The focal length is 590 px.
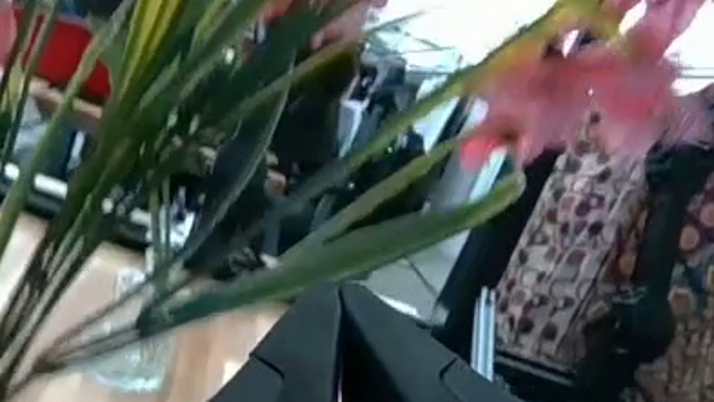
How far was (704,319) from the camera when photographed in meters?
2.678

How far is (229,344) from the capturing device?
606mm

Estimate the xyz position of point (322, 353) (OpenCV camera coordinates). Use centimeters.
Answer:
(-0.5, 1.9, 7.5)

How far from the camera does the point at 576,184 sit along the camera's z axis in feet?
12.961

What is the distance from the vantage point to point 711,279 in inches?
106.80

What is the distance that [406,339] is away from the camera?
8.1cm

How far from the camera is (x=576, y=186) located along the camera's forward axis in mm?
3939

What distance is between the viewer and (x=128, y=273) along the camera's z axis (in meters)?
0.667

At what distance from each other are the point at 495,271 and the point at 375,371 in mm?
791

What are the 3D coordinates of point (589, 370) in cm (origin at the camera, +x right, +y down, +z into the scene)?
(33.2, 24.5, 88.8)

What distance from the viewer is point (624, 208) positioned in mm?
3327

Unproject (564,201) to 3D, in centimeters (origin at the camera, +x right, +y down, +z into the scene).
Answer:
(132.7, 0.3, 400.1)

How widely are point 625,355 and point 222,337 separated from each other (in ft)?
1.883

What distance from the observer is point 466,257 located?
846 millimetres

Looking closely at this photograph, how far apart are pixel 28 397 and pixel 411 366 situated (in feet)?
1.397
